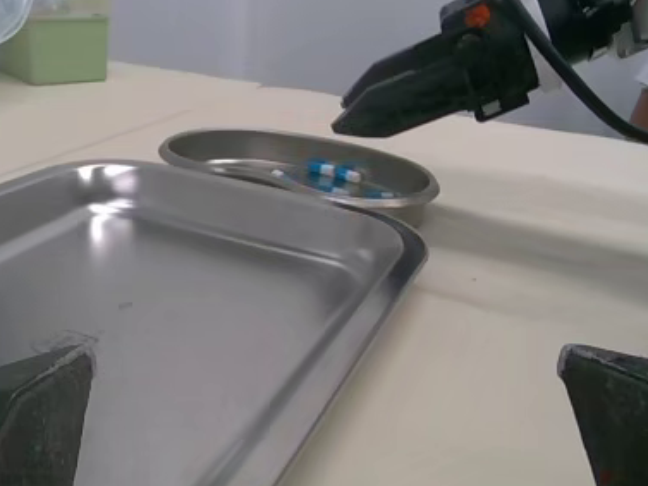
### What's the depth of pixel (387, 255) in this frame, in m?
0.322

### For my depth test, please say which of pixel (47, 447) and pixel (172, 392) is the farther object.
pixel (172, 392)

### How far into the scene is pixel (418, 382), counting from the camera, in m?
0.255

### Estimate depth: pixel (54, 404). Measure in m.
0.082

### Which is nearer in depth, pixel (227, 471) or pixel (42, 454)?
pixel (42, 454)

